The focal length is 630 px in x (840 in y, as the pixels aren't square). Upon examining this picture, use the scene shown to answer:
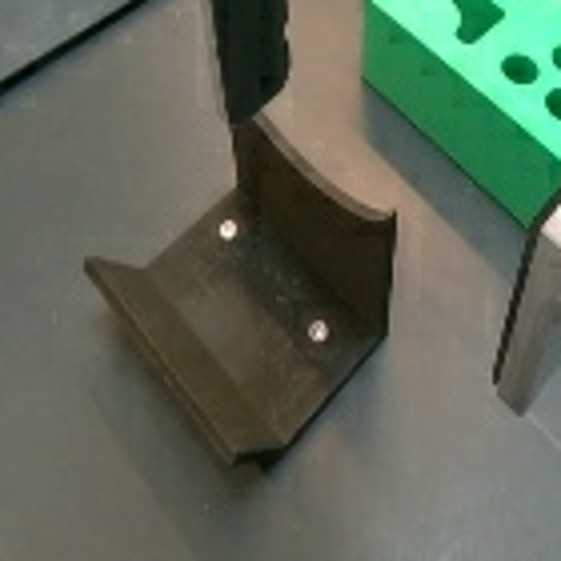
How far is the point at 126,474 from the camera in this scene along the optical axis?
315 millimetres

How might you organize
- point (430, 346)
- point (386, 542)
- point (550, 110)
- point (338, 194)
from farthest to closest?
point (550, 110)
point (430, 346)
point (338, 194)
point (386, 542)

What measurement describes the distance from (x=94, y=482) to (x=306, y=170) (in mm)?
158

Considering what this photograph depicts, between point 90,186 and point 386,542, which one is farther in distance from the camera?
point 90,186

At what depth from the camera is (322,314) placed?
342 millimetres

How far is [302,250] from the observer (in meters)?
0.358

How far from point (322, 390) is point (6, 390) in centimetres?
16.8

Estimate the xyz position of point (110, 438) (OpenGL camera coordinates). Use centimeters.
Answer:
(-8.6, -6.1, -32.5)

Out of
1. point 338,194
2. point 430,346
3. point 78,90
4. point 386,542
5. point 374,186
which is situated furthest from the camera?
point 78,90

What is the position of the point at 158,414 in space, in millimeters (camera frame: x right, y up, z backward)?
(-63, -53, -330)

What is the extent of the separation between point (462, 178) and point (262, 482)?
0.639 feet

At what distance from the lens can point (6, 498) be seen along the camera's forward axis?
0.315 meters

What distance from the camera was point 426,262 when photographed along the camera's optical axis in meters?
0.362

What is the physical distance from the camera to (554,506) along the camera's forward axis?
0.943 feet

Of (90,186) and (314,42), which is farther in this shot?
(314,42)

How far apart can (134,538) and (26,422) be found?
7.9cm

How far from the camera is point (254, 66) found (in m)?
0.158

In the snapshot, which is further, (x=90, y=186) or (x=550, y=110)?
(x=90, y=186)

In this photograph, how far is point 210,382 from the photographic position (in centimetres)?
31.2

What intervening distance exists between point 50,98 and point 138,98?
0.061 m

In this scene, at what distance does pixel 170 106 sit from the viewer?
44.1cm

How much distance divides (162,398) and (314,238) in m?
0.103

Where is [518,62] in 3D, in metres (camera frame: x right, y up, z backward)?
(0.143, 0.099, -0.369)
